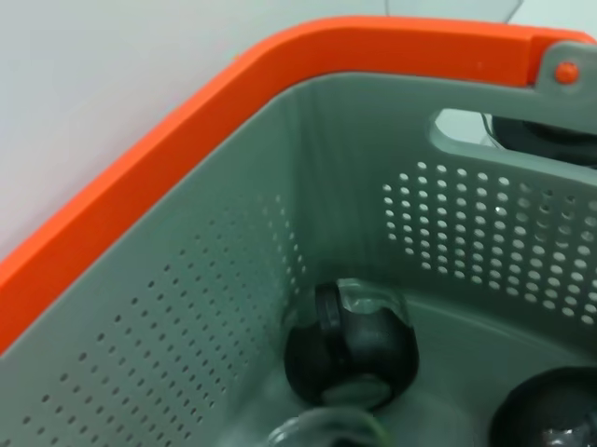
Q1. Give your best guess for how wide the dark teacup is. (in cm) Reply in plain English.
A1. The physical width of the dark teacup comes out to 7.4 centimeters.

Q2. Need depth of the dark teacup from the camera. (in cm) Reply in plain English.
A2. The z-distance from the camera to the dark teacup is 30.4 centimeters.

